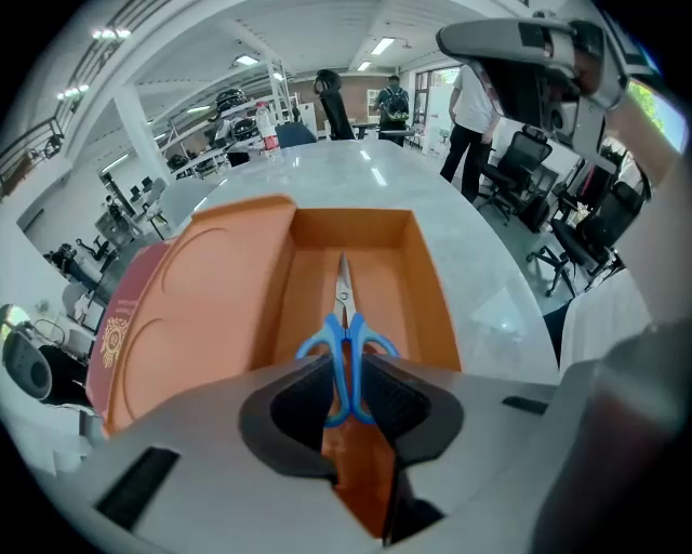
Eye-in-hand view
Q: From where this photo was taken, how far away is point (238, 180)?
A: Point (238, 180) sits about 437 mm away.
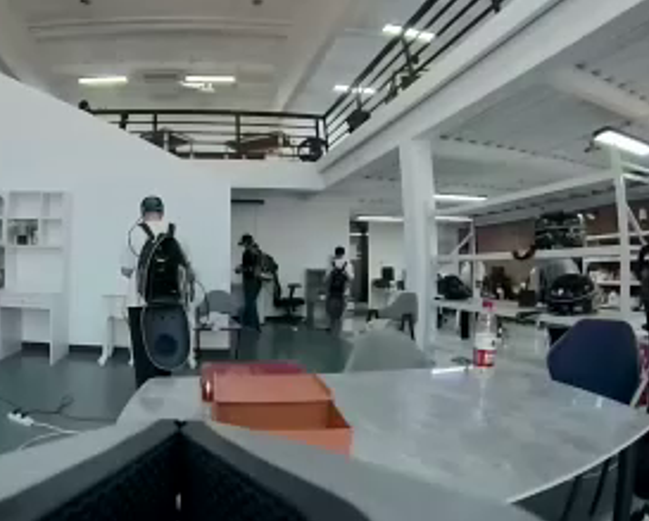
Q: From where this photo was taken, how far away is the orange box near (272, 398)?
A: The orange box near (272, 398) sits about 699 mm away.
